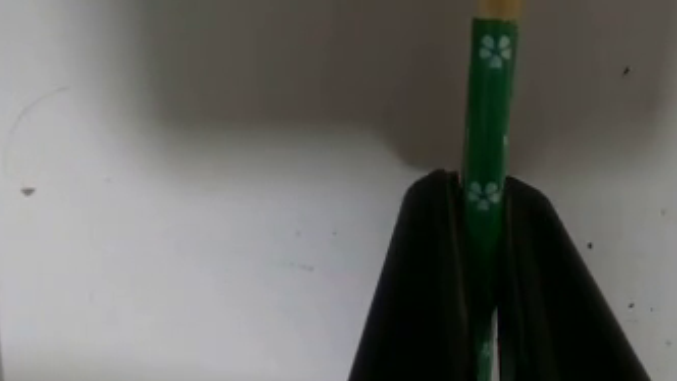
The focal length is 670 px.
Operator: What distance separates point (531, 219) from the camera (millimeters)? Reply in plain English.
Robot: The depth is 110 mm.
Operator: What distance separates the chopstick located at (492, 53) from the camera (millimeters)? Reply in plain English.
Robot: The depth is 102 mm.
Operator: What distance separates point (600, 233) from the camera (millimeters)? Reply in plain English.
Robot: The depth is 142 mm.
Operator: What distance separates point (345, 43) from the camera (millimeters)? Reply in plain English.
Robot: The depth is 130 mm.
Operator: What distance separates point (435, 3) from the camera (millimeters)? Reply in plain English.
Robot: The depth is 125 mm.
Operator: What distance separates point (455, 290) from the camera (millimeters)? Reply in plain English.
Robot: The depth is 98 mm.
